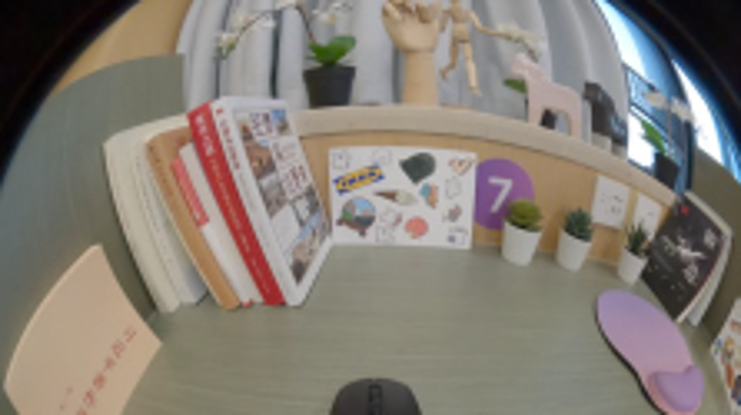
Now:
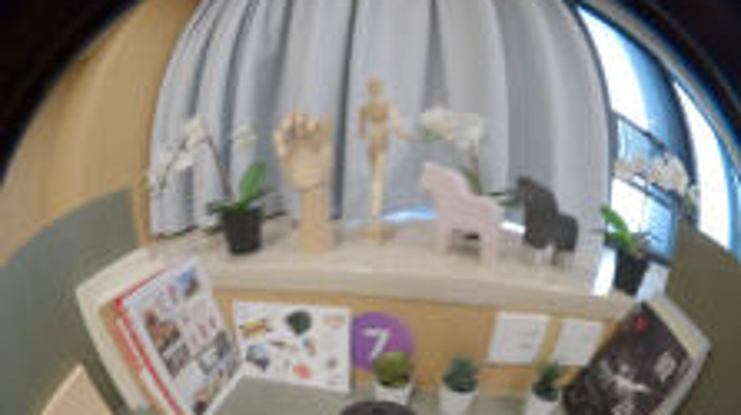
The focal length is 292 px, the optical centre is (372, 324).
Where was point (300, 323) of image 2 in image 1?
[419, 169]
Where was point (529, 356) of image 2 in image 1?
[618, 221]
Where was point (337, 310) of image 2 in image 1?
[463, 154]
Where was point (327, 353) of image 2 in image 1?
[450, 202]
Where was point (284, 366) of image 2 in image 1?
[393, 223]
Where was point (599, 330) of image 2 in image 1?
[658, 210]
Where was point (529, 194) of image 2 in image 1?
[596, 94]
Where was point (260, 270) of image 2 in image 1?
[375, 110]
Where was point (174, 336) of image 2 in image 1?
[270, 167]
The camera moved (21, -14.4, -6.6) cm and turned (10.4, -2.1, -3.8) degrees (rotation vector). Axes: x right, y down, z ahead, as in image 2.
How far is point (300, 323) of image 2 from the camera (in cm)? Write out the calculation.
In image 1: (419, 169)
Lens distortion: too large to triangulate
Depth by eye ≈ 46.1 cm
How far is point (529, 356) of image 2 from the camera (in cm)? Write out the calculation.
In image 1: (618, 221)
Lens distortion: too large to triangulate
Depth by eye ≈ 42.6 cm
